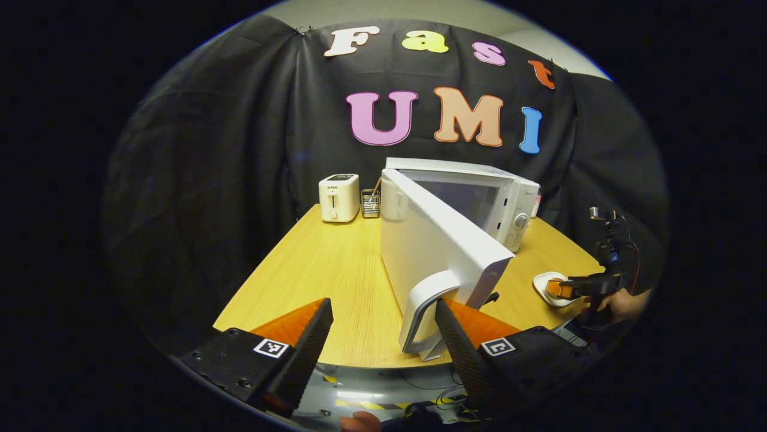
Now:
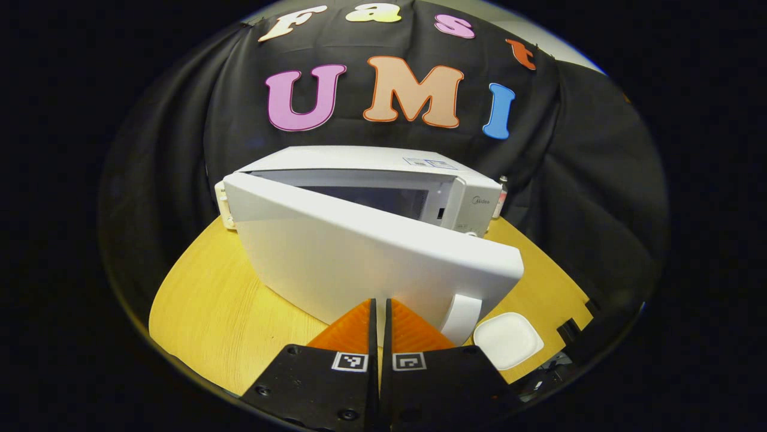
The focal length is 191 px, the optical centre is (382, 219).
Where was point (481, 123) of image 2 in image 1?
[518, 141]
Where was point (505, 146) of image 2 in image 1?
[537, 160]
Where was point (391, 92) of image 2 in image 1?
[453, 118]
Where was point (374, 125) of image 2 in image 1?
[441, 144]
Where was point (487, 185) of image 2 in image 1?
[532, 184]
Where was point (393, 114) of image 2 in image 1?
[455, 136]
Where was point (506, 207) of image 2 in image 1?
[541, 211]
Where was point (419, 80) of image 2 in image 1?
[472, 108]
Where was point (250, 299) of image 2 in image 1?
[373, 267]
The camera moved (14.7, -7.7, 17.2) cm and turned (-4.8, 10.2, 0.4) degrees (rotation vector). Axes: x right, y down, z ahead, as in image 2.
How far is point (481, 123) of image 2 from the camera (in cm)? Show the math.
Match in image 1: (518, 141)
Lens distortion: too large to triangulate
Estimated depth ≈ 56.8 cm
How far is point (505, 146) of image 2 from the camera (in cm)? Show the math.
Match in image 1: (537, 160)
Lens distortion: too large to triangulate
Estimated depth ≈ 62.1 cm
